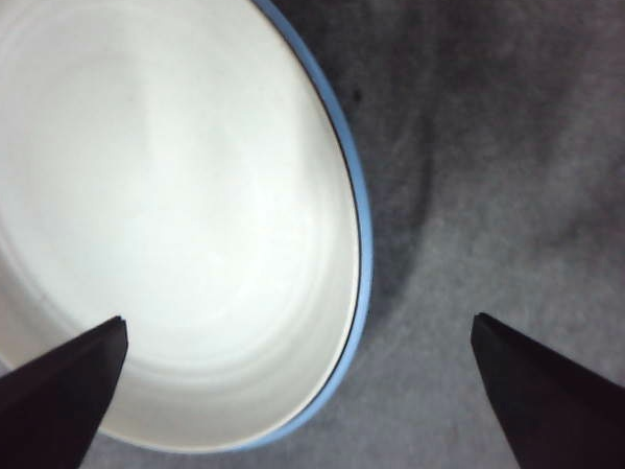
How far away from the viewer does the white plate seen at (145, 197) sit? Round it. 21 centimetres
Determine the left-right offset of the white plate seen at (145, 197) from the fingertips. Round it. Left: 7 centimetres
